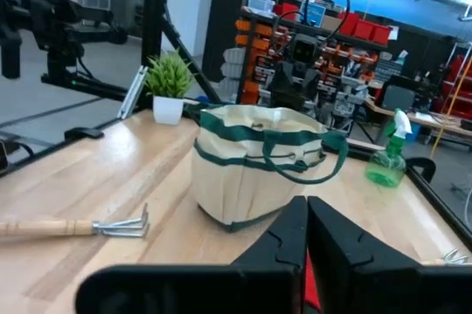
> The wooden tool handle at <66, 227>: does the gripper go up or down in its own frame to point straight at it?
down
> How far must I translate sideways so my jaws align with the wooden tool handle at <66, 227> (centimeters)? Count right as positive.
-24.6
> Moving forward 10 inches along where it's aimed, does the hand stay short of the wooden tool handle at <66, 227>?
No.
